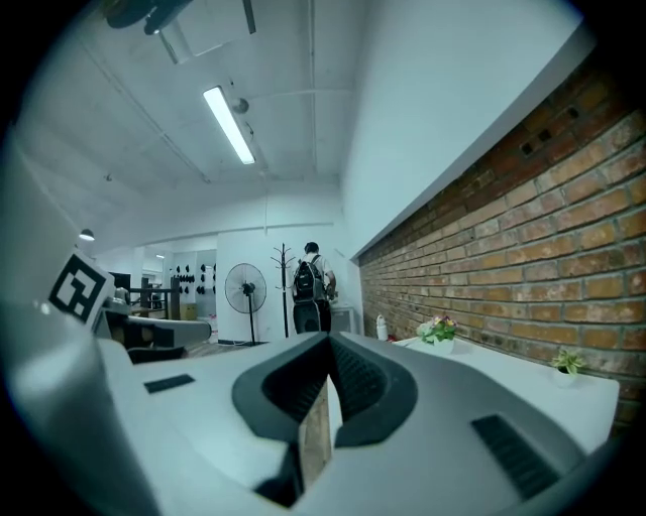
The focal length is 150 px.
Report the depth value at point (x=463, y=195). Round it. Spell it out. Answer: forty-nine centimetres
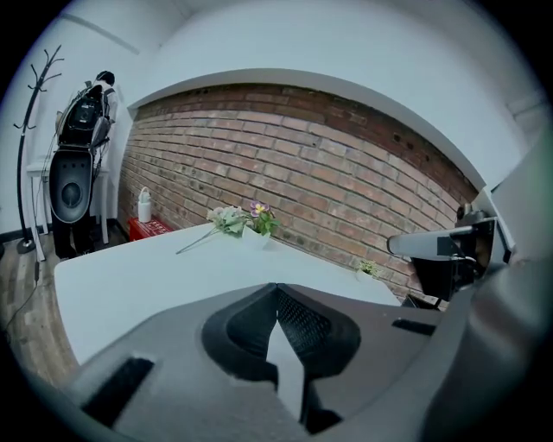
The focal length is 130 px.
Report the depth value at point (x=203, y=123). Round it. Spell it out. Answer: fifty-nine centimetres
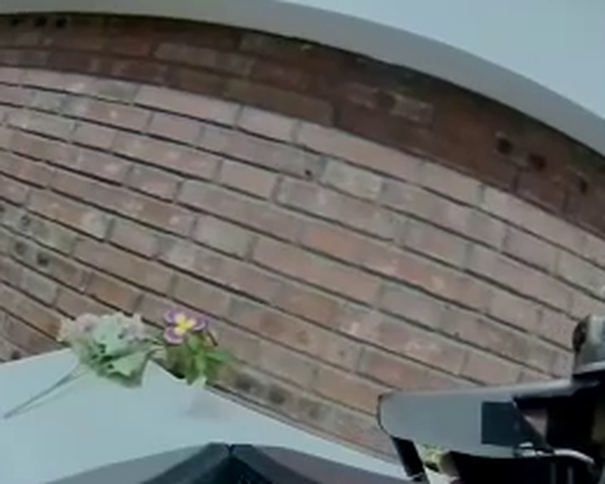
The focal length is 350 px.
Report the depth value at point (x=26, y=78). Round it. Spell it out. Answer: seventy centimetres
